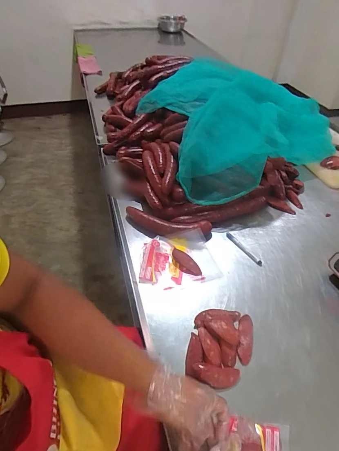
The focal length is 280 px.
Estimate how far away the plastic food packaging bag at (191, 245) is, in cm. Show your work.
Endpoints: (138, 278), (218, 266)
Real size ≈ 21.7 cm
Size in pixels = √((218 - 138)² + (278 - 266)²) = 81 px
Distance from the camera = focal length · real size / size in pixels = 280 · 21.7 / 81 = 75.0 cm
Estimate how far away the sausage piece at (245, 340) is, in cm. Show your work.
Endpoints: (246, 314), (244, 366)
Real size ≈ 11.5 cm
Size in pixels = √((246 - 244)² + (366 - 314)²) = 52 px
Distance from the camera = focal length · real size / size in pixels = 280 · 11.5 / 52 = 61.9 cm
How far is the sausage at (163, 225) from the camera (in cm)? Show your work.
Endpoints: (126, 217), (210, 233)
Real size ≈ 25.3 cm
Size in pixels = √((210 - 126)² + (233 - 217)²) = 86 px
Distance from the camera = focal length · real size / size in pixels = 280 · 25.3 / 86 = 82.4 cm
